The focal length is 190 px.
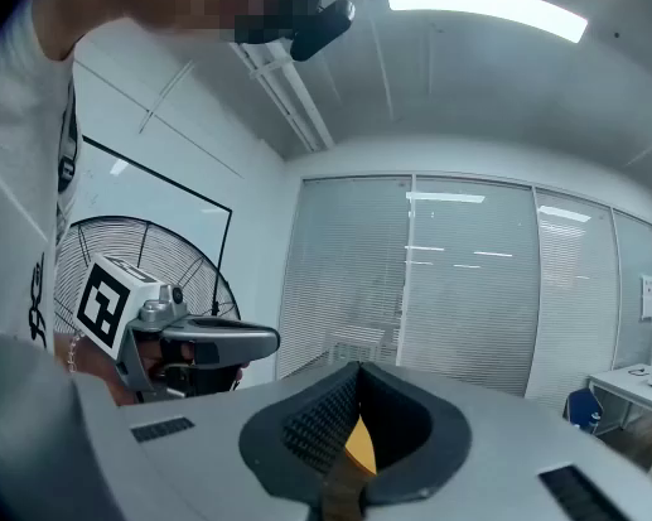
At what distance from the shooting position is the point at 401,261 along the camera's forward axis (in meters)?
1.470

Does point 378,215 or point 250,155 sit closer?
point 378,215

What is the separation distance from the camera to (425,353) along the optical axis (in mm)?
1245

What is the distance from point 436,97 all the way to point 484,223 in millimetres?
1731

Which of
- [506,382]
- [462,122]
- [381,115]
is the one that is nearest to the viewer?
[506,382]

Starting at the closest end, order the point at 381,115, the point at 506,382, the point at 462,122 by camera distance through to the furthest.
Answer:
the point at 506,382
the point at 462,122
the point at 381,115

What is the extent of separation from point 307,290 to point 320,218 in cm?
69.9

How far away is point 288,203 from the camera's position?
2.031 metres

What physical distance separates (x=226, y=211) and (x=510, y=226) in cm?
250.5

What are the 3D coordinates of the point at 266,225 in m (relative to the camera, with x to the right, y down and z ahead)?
(-0.651, -0.384, 2.061)

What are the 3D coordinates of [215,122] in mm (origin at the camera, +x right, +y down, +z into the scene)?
(-1064, -1256, 1462)

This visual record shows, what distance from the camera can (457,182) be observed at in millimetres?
1412

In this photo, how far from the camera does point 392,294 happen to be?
144.5 cm

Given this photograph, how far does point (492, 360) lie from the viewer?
3.307ft

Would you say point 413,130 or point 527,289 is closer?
point 527,289

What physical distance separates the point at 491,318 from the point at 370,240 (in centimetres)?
119.3

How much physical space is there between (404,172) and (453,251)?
878 mm

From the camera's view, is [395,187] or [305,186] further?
[305,186]

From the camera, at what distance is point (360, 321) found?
1503mm

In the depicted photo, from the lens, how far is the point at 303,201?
197.0 cm

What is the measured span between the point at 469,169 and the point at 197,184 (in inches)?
94.59

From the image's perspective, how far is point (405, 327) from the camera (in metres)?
1.353

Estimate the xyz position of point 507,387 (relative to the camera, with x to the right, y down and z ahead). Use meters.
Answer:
(1.369, 1.006, 0.887)
